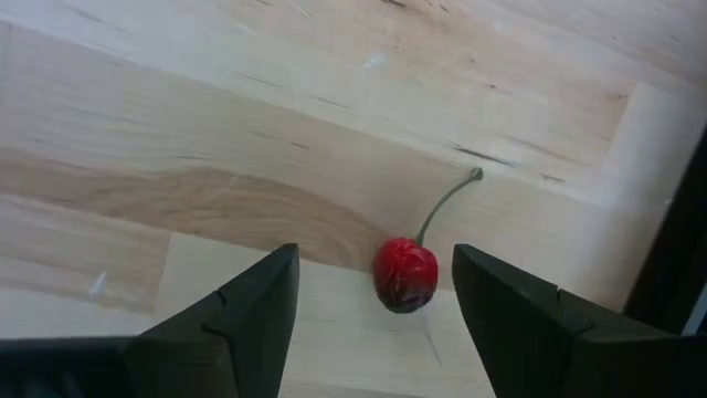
What's the z-distance of point x=102, y=176 from the camera?
Close to 104 millimetres.
From where the camera stands, is point x=198, y=307 or point x=150, y=60 closer?
Point x=198, y=307 is nearer.
Can you tell me which is farther away, point x=72, y=365 or point x=361, y=31?
Probably point x=361, y=31.
